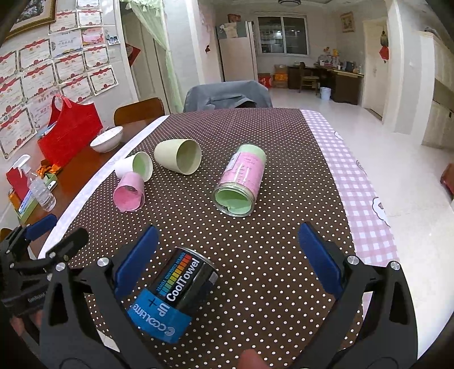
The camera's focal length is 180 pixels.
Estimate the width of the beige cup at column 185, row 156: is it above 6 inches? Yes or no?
No
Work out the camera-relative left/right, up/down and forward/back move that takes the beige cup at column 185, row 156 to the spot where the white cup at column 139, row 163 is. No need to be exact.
Left: 5 inches, down: 1 inch and back: 0 inches
